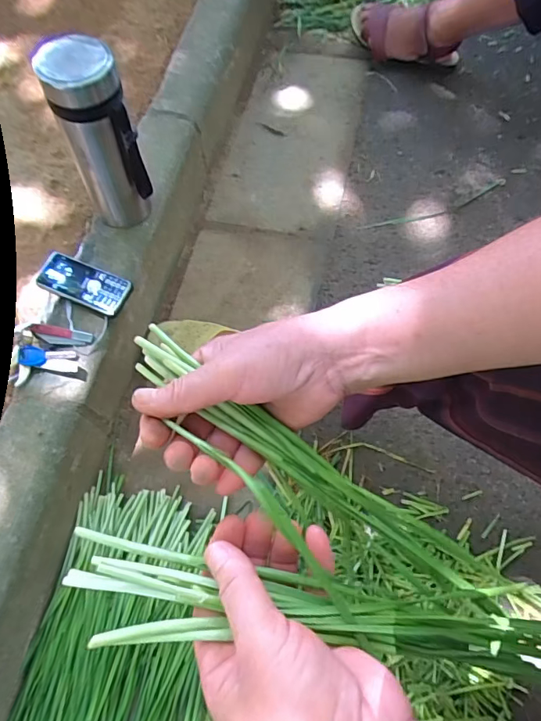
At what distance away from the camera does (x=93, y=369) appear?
2.086 feet

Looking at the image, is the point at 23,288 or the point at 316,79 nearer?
the point at 23,288

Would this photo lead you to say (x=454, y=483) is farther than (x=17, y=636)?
Yes

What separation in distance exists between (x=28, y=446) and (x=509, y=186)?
0.888m

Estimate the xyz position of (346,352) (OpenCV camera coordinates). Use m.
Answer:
(0.045, -0.005, 0.285)

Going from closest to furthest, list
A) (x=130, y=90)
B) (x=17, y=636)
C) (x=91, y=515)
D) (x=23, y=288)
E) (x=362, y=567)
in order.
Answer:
(x=362, y=567) → (x=17, y=636) → (x=91, y=515) → (x=23, y=288) → (x=130, y=90)

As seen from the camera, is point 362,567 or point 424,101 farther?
point 424,101

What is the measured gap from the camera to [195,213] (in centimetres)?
87.8

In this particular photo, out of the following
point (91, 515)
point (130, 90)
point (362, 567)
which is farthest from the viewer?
point (130, 90)

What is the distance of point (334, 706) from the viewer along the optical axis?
0.619ft

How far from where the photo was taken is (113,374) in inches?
27.18

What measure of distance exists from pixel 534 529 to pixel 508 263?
1.679 ft

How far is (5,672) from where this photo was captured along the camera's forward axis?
1.839 feet

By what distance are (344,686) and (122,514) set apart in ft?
1.691

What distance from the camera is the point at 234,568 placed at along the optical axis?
245mm

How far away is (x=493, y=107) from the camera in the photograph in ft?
3.143

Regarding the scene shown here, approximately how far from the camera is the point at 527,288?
10.35 inches

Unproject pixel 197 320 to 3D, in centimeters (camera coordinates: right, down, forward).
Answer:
(-12.0, -6.6, 79.4)

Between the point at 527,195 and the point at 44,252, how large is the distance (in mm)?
838

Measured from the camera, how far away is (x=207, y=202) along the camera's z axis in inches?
35.67

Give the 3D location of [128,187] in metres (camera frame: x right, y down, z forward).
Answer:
(-0.195, -0.238, 0.665)

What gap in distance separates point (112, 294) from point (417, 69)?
0.817 m

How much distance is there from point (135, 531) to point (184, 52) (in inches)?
32.50
